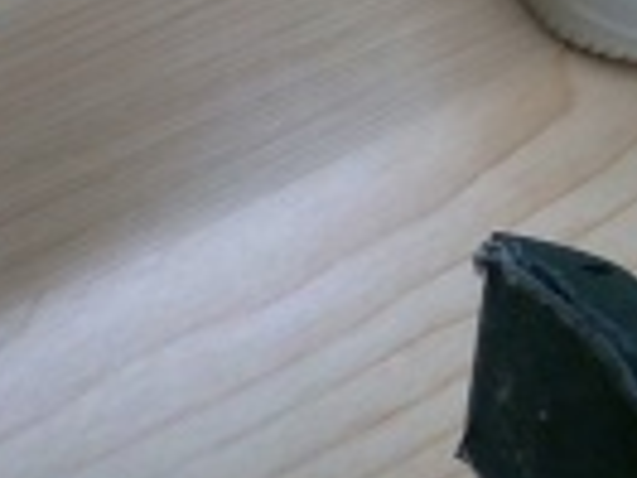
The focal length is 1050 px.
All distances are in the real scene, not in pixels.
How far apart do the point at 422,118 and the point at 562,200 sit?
0.103ft

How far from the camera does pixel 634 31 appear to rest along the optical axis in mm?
235

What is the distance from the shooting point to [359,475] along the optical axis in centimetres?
17.7

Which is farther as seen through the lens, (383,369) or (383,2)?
(383,2)

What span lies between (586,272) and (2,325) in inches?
4.21

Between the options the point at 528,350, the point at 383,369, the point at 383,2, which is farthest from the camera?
the point at 383,2

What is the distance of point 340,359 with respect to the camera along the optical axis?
0.615 feet

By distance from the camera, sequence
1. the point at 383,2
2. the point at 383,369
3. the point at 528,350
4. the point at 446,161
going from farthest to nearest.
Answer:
1. the point at 383,2
2. the point at 446,161
3. the point at 383,369
4. the point at 528,350

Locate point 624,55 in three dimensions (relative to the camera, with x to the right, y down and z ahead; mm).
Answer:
(63, -39, 240)

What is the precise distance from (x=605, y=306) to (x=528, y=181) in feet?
0.42

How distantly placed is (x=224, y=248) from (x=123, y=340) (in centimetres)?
2.7

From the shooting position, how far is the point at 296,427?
178 millimetres

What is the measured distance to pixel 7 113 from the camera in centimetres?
19.7

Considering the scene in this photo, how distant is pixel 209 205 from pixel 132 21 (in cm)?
4.8

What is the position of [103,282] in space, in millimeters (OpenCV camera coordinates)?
(-38, 8, 183)

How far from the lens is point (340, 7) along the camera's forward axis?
0.23m

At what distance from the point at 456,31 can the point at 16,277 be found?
0.11m

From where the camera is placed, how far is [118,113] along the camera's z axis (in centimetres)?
20.3

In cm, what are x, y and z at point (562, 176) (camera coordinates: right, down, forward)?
(4.7, -1.2, 22.2)

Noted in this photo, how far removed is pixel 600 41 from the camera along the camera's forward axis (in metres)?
0.24

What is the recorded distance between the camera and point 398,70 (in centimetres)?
22.7

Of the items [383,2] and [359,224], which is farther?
[383,2]

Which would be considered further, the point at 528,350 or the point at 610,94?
the point at 610,94
